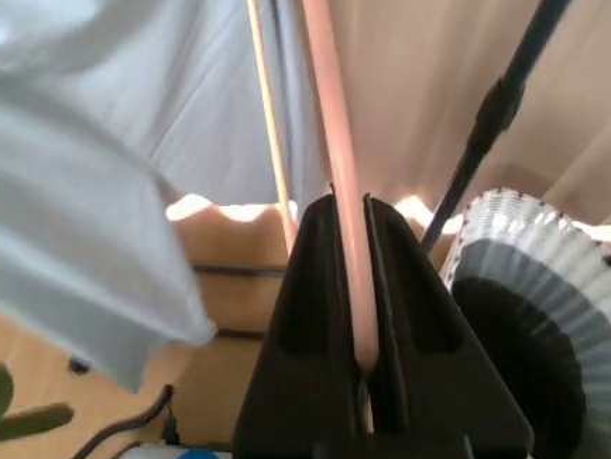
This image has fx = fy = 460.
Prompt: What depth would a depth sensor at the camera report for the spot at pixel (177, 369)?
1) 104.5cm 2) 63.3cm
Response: 1

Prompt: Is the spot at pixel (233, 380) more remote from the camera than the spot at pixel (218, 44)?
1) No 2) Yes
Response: 2

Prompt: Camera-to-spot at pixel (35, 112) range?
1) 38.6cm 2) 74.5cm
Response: 1

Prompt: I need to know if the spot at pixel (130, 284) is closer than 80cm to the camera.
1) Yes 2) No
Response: 1

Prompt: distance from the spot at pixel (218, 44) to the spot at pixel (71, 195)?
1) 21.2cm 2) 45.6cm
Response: 1

